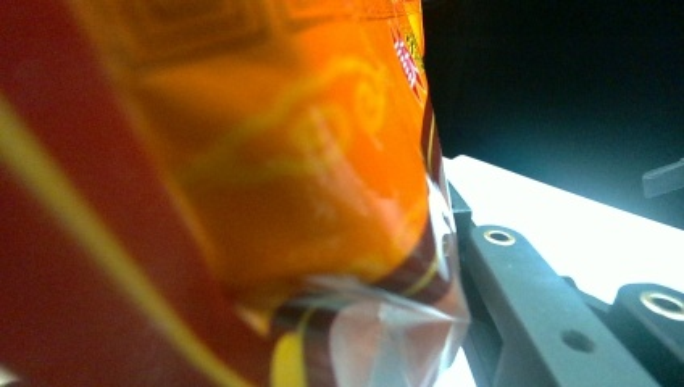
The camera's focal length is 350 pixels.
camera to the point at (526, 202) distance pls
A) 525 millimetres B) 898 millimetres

A

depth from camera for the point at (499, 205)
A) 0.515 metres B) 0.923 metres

A

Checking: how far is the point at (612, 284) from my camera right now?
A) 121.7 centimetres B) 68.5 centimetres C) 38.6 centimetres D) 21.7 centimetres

C

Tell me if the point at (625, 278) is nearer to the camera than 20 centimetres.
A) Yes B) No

B

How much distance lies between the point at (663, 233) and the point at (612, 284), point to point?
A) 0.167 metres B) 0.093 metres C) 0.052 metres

A

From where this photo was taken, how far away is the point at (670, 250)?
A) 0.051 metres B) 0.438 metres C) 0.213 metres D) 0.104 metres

B

